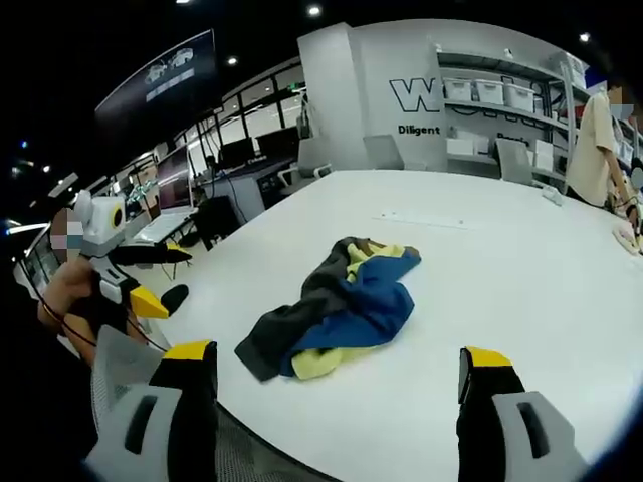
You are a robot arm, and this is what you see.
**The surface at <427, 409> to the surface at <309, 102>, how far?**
approximately 291.0 centimeters

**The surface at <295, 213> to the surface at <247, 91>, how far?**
approximately 418.9 centimeters

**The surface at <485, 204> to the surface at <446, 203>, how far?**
approximately 15.3 centimeters

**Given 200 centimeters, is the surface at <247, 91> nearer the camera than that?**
no

